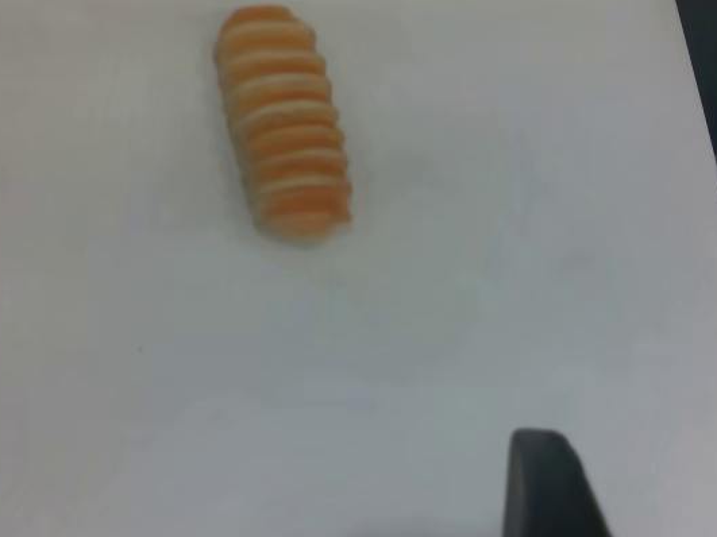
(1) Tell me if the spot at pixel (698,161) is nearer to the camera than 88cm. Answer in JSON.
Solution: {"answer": true}
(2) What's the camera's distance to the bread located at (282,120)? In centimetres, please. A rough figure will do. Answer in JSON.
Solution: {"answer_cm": 46}
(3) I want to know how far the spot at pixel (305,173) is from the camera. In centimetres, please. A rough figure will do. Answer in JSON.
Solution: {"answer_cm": 45}
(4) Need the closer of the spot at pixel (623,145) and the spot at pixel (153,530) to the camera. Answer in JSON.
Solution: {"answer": "spot at pixel (153,530)"}
